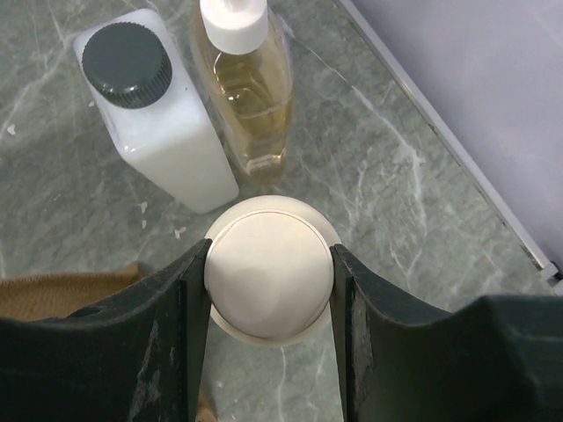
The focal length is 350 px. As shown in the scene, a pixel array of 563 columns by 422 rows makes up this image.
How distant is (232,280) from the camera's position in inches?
4.75

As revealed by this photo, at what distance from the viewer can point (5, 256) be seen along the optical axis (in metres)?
0.303

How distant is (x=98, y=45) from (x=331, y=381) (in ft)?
0.951

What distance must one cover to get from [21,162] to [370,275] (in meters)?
0.352

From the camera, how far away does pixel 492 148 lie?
0.347m

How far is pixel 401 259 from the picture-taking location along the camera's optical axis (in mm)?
317

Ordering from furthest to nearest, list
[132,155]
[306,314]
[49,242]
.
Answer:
[49,242]
[132,155]
[306,314]

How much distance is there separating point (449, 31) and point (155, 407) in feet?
1.185

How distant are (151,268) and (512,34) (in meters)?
0.353

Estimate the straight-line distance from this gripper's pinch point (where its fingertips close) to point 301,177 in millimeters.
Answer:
183

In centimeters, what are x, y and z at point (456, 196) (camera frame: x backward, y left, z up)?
(-33.0, -16.1, 1.2)

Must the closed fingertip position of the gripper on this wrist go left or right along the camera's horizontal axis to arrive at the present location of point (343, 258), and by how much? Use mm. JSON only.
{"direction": "right", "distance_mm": 23}

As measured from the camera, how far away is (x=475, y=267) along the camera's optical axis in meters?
0.319

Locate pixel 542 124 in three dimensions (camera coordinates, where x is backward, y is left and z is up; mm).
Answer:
(-286, -213, 70)

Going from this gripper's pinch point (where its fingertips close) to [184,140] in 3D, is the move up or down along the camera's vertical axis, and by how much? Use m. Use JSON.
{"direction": "up", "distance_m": 0.049}

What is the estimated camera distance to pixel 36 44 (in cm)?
33.9

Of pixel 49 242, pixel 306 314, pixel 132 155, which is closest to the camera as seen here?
pixel 306 314

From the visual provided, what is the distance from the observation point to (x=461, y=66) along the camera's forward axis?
12.77 inches

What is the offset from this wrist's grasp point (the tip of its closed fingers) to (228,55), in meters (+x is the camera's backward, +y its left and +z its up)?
(-0.019, 0.026, 0.092)

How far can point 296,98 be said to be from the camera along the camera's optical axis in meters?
0.340

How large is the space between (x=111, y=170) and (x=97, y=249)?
0.074 metres

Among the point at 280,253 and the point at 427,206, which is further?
the point at 427,206

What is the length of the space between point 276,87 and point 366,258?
186mm

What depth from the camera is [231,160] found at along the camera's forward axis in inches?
12.88

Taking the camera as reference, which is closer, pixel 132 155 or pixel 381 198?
pixel 132 155

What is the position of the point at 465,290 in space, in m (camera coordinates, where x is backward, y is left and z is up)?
(-0.315, -0.163, -0.075)

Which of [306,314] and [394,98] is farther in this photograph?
[394,98]
